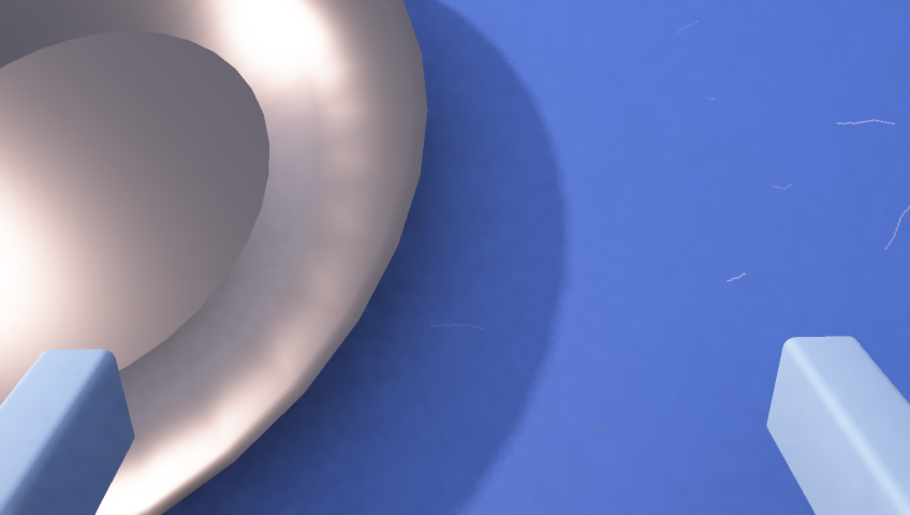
Tell me whether the plate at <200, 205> is left or right of the end effector.

Hmm, left.

In which lateral direction, left or right, does the surface at <164, 265> sit relative to the gripper?

Left, that's it.

How distant is the surface at <482, 142> from the gripper fingertips?

It measures 6.9 cm.

how much distance between gripper fingers and the surface at <601, 430>

Approximately 3.5 cm.

How far must the jaws travel forward to reach the level of the plate?

It's 6.1 cm.

Report the distance the surface at <164, 265> lies ahead of the fingertips along the gripper's heading.

5.0 cm along the approach axis.

